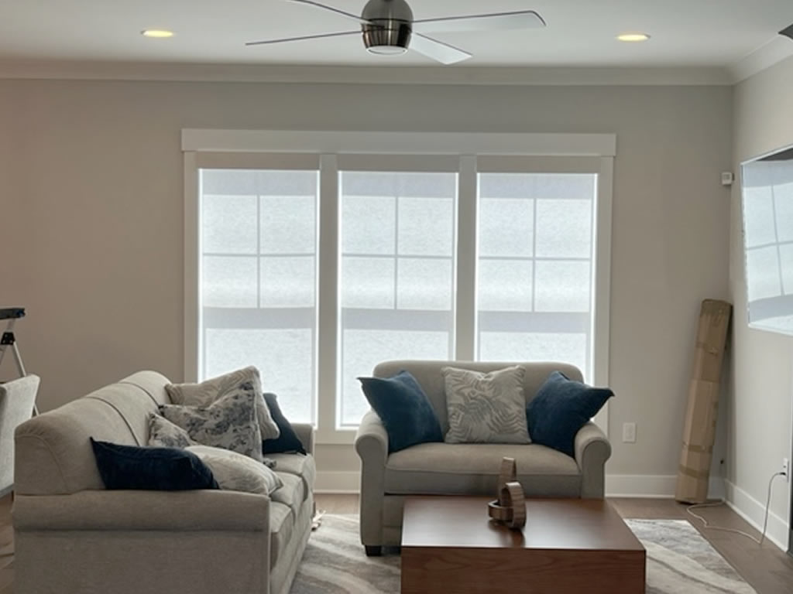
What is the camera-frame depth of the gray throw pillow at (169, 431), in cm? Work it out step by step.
Opposite edges: (147, 444), (196, 444)
Physical size across the line of sight: about 20.3 cm
Apparent size = 196 - 147 = 49 px
Focal length: about 950 px
Distance from the camera = focal length * physical size / apparent size = 950 * 20.3 / 49 = 393.6 cm
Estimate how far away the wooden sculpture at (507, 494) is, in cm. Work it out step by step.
Opposite edges: (507, 457), (507, 528)
Physical size across the line of sight: about 30.2 cm
Apparent size = 528 - 457 = 71 px
Distance from the camera = focal length * physical size / apparent size = 950 * 30.2 / 71 = 404.1 cm
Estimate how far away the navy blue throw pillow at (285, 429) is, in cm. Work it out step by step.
Opposite edges: (272, 393), (272, 454)
Physical size across the line of sight: about 30.7 cm
Apparent size = 454 - 393 = 61 px
Distance from the camera = focal length * physical size / apparent size = 950 * 30.7 / 61 = 478.1 cm
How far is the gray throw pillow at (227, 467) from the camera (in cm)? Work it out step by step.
Opposite edges: (185, 449), (275, 472)
Physical size across the line of sight: about 34.6 cm
Apparent size = sqrt((275 - 185)^2 + (472 - 449)^2) = 93 px
Distance from the camera = focal length * physical size / apparent size = 950 * 34.6 / 93 = 353.4 cm
